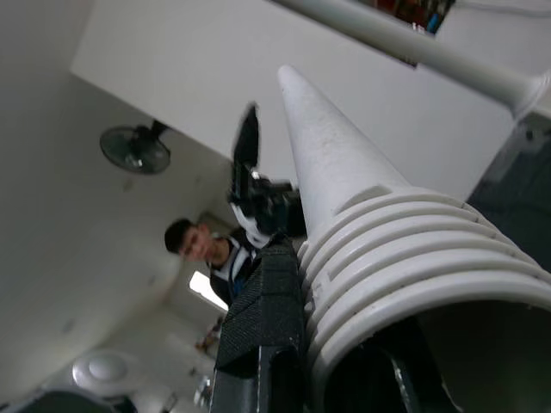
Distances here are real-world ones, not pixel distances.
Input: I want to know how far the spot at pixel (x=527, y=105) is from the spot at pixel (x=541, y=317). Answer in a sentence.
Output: I get 443 mm.
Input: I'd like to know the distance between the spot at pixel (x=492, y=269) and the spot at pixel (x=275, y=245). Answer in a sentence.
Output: My estimate is 45 mm.
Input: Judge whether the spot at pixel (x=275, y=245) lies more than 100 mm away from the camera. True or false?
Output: False
